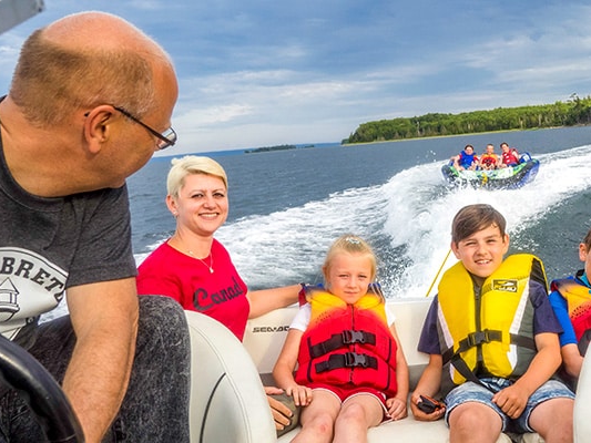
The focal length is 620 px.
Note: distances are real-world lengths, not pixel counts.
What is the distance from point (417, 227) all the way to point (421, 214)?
2.89ft

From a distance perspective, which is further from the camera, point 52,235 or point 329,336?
point 329,336

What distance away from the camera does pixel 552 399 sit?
1.98 m

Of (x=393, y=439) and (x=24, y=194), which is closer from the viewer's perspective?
(x=24, y=194)

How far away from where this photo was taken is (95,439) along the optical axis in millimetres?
1174

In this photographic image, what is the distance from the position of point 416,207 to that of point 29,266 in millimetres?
9188

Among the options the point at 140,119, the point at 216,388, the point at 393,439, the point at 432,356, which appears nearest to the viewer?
the point at 140,119

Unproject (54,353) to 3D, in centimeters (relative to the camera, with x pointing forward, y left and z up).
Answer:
(149, 57, -32)

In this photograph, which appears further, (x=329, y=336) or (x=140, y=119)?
(x=329, y=336)

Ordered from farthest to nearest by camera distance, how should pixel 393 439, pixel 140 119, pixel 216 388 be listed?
pixel 393 439 → pixel 216 388 → pixel 140 119

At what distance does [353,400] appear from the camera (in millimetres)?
2189

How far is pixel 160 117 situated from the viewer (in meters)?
1.33

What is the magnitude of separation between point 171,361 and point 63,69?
0.69 m

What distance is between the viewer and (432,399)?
90.7 inches

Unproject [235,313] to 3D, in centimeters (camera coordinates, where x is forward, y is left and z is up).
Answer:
(240, 23, -36)

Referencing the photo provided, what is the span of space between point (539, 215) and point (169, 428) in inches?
340

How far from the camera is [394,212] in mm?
10251

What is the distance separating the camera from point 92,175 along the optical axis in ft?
4.46

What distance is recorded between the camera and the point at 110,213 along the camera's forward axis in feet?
4.95

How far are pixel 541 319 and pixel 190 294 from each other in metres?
1.31

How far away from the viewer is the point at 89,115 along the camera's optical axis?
4.05 ft

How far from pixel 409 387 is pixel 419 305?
352 millimetres

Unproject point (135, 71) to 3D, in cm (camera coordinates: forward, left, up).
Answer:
(125, 32, 30)
